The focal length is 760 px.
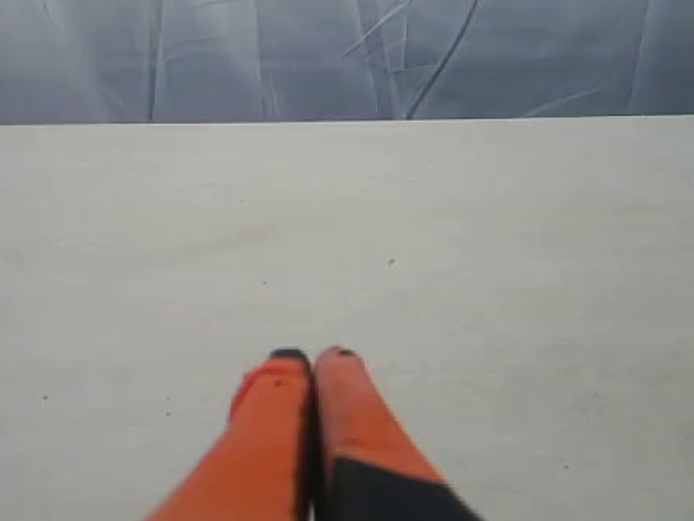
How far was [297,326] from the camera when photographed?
44.3cm

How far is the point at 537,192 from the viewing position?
1.923ft

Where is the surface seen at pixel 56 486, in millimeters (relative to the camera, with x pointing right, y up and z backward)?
(-131, -101, -347)

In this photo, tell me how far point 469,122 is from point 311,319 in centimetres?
32.3

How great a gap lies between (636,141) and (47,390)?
0.52 m

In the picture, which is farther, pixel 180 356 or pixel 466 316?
pixel 466 316

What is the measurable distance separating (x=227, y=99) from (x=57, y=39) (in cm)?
18.2

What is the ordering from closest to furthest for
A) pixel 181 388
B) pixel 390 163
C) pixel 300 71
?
pixel 181 388, pixel 390 163, pixel 300 71

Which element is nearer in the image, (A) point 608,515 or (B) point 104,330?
(A) point 608,515

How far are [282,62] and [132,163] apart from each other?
0.809 ft

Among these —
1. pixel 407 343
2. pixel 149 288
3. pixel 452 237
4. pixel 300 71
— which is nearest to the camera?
pixel 407 343

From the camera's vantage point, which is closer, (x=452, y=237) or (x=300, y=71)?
(x=452, y=237)

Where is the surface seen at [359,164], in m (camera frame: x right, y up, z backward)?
(0.010, 0.079, -0.620)

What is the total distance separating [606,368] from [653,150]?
0.30m

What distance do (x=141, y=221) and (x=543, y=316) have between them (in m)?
0.28

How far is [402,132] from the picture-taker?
2.223 ft

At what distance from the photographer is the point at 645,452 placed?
1.233 feet

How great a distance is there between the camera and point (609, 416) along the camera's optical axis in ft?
1.29

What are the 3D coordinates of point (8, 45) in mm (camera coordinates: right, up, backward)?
(-341, 216, -742)

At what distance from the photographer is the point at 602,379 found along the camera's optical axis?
415mm

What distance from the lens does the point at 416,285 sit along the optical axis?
0.48 m

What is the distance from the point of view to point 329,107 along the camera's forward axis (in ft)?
2.71

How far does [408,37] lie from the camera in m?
0.79
